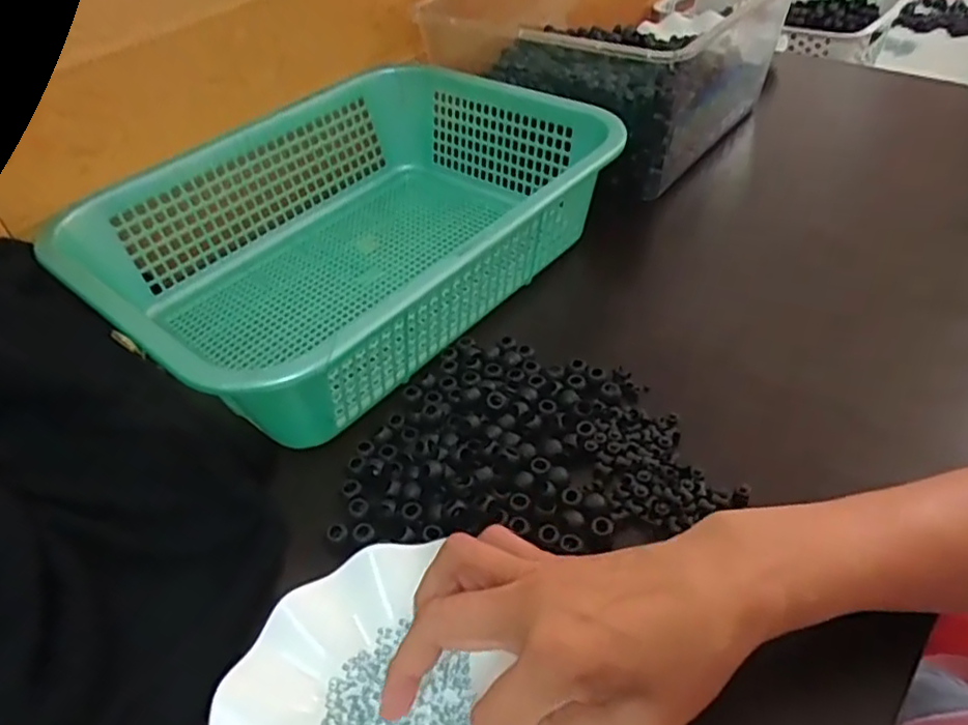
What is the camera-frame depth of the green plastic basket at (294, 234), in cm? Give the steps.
Edges: (181, 383), (543, 93)
Real size across the line of sight ≈ 37.2 cm
Size in pixels = √((543 − 181)² + (383 − 93)²) = 464 px
Focal length ≈ 670 px
Depth = focal length × real size / size in pixels = 670 × 37.2 / 464 = 53.7 cm
